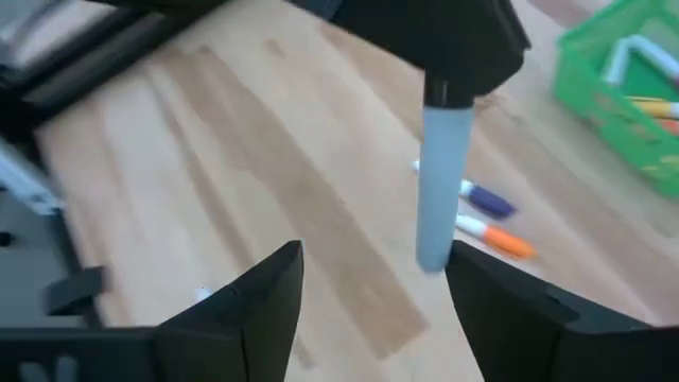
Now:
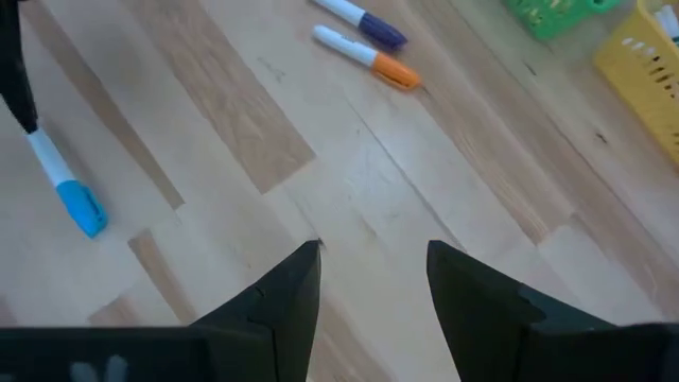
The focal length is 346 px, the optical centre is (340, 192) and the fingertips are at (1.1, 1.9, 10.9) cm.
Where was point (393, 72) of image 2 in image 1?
[505, 244]
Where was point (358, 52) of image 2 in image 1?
[467, 225]
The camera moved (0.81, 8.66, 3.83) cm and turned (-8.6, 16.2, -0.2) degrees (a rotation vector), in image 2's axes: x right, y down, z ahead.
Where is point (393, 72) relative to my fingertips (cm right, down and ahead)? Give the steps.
Same point in image 1: (505, 244)
Lens distortion: small
Corrected for the turn = (505, 244) rotated by (8.6, -16.2, 0.2) degrees = (395, 190)
Shift in y = 190 − 72 = 118 px
Pixels from centre = 190 − 192 = -2 px
Depth = (focal length × move down − pixels from centre × move ahead) ÷ shift = (346 × 8.66 − (-2) × 3.83) ÷ 118 = (2996.36 − (-7.66)) ÷ 118 = 3004.02 ÷ 118 = 25.5 cm
Right of the camera = (x − centre x) × depth ÷ focal length = (393 − 340) × 25.5 ÷ 346 = 3.9 cm
Down from the camera = (y − centre y) × depth ÷ focal length = (72 − 192) × 25.5 ÷ 346 = -8.8 cm
From the fingertips = (right, down, depth) − fingertips = (3.9, -8.8, 25.5) − (1.1, 1.9, 10.9) = (2.8, -10.7, 14.6) cm
Is that point where the fingertips would close? no
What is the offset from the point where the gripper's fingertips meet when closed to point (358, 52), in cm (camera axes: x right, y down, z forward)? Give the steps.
Same point in image 1: (467, 225)
Lens distortion: small
Corrected for the turn = (467, 225) rotated by (8.6, -16.2, 0.2) degrees = (364, 172)
Shift in y = 172 − 52 = 120 px
Pixels from centre = 172 − 192 = -20 px
Depth = (focal length × move down − pixels from centre × move ahead) ÷ shift = (346 × 8.66 − (-20) × 3.83) ÷ 120 = (2996.36 − (-76.6)) ÷ 120 = 3072.96 ÷ 120 = 25.6 cm
Right of the camera = (x − centre x) × depth ÷ focal length = (358 − 340) × 25.6 ÷ 346 = 1.3 cm
Down from the camera = (y − centre y) × depth ÷ focal length = (52 − 192) × 25.6 ÷ 346 = -10.4 cm
From the fingertips = (right, down, depth) − fingertips = (1.3, -10.4, 25.6) − (1.1, 1.9, 10.9) = (0.2, -12.3, 14.7) cm
Is that point where the fingertips would close? no
